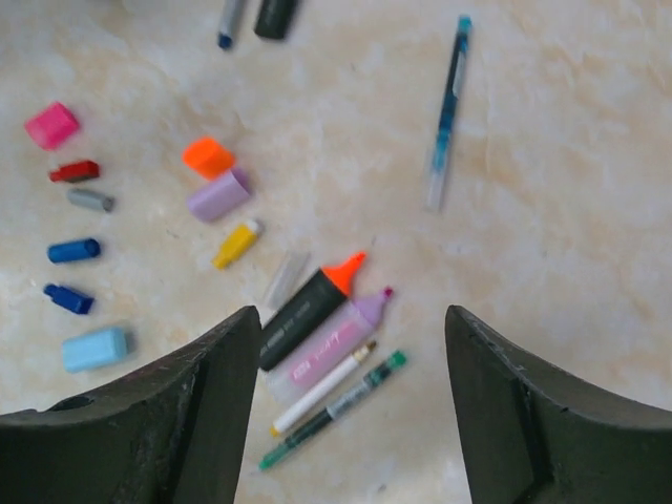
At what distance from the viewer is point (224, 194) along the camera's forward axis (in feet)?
1.029

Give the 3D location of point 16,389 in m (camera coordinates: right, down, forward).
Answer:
(-0.229, 0.099, 0.338)

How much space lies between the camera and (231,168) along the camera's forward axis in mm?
334

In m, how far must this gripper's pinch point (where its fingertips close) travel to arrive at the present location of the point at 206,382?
0.062

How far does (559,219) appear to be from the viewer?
0.286 meters

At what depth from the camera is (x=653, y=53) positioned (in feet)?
0.958

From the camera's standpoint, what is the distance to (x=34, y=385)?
336 mm

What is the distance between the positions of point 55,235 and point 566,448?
0.382 m

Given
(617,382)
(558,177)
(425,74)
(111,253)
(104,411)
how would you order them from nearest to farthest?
1. (104,411)
2. (617,382)
3. (558,177)
4. (425,74)
5. (111,253)

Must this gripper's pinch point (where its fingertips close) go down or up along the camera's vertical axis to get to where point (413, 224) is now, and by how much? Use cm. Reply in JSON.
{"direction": "up", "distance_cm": 4.0}

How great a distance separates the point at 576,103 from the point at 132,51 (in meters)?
0.336

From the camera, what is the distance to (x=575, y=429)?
0.059 meters

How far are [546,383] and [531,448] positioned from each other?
0.014 m

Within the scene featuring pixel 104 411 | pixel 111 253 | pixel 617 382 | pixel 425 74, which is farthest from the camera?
pixel 111 253

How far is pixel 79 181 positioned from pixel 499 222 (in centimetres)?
31.0

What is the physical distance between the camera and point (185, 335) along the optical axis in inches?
12.65

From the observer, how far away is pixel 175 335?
0.322 meters

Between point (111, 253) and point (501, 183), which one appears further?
point (111, 253)

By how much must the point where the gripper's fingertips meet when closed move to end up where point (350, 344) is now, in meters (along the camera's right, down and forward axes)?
(0.003, 0.037, 0.137)

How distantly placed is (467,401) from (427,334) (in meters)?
0.175

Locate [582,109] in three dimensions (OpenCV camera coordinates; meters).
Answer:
(0.166, -0.096, 0.295)

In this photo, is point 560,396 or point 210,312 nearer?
point 560,396

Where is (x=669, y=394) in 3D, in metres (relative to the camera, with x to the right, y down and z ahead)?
(0.201, 0.086, 0.258)

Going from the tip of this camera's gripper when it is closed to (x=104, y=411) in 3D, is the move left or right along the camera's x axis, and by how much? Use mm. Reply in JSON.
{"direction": "left", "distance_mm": 41}

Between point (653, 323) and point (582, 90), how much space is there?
0.525 feet

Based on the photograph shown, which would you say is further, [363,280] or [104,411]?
[363,280]

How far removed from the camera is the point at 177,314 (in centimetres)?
32.5
